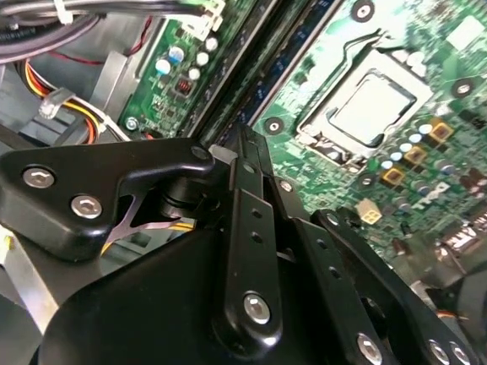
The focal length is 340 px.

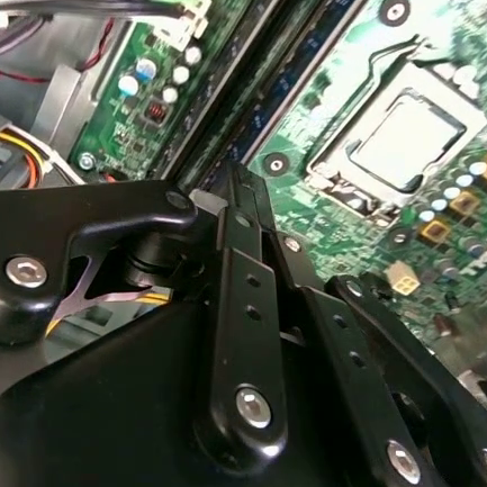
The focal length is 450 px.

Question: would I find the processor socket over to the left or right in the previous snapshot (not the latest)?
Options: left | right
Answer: right

